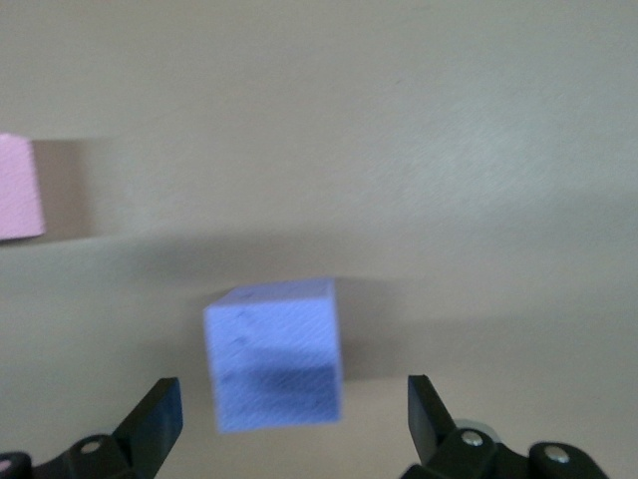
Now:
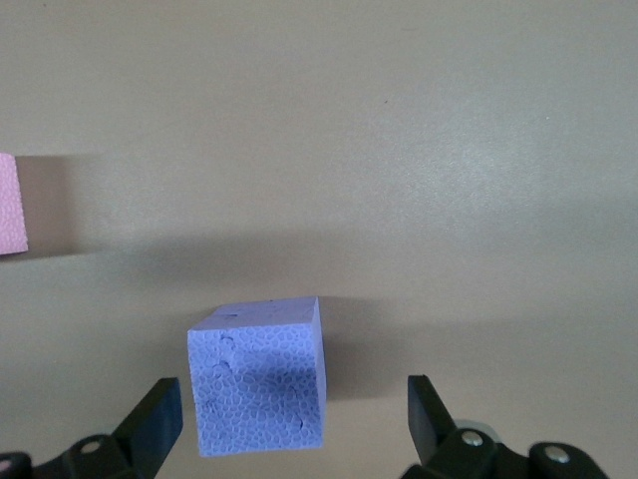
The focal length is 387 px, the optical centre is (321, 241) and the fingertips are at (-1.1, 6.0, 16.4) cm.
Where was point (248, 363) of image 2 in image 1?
[265, 339]
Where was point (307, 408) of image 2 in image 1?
[324, 384]
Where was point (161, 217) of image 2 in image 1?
[174, 200]
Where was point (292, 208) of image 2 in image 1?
[307, 187]
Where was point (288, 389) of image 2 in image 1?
[305, 365]
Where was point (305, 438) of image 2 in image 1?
[322, 414]
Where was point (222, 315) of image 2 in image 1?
[238, 295]
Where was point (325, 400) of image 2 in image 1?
[341, 376]
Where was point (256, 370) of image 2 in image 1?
[273, 346]
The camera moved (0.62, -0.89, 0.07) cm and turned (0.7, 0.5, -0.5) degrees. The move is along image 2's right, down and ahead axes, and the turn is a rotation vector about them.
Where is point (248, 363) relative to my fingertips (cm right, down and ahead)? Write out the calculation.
Match in image 1: (265, 339)
Lens distortion: small
Without the rotation = (265, 339) rotated by (-0.7, -0.5, 0.5) degrees = (260, 344)
Shift in y = 344 - 363 = -19 px
Pixels from centre = 344 - 241 = 103 px
Depth = (focal length * move down - pixels from centre * move ahead) / shift = (387 * (-0.89) - 103 * 0.07) / (-19) = (-344.43 - 7.21) / (-19) = -351.64 / (-19) = 18.5 cm
Right of the camera = (x - centre x) * depth / focal length = (248 - 321) * 18.5 / 387 = -3.5 cm
Down from the camera = (y - centre y) * depth / focal length = (363 - 241) * 18.5 / 387 = 5.8 cm
From the fingertips = (right, down, depth) - fingertips = (-3.5, 5.8, 18.5) - (-1.1, 6.0, 16.4) = (-2.4, -0.2, 2.1) cm
Between the fingers? no
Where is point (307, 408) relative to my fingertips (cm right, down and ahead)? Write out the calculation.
Match in image 1: (324, 384)
Lens distortion: small
Without the rotation = (324, 384) rotated by (-0.7, -0.5, 0.5) degrees = (319, 389)
Shift in y = 389 - 408 = -19 px
Pixels from centre = 389 - 241 = 148 px
Depth = (focal length * move down - pixels from centre * move ahead) / shift = (387 * (-0.89) - 148 * 0.07) / (-19) = (-344.43 - 10.36) / (-19) = -354.79 / (-19) = 18.7 cm
Right of the camera = (x - centre x) * depth / focal length = (307 - 321) * 18.7 / 387 = -0.7 cm
Down from the camera = (y - centre y) * depth / focal length = (408 - 241) * 18.7 / 387 = 8.1 cm
From the fingertips = (right, down, depth) - fingertips = (-0.7, 8.1, 18.7) - (-1.1, 6.0, 16.4) = (0.4, 2.1, 2.3) cm
Between the fingers? no
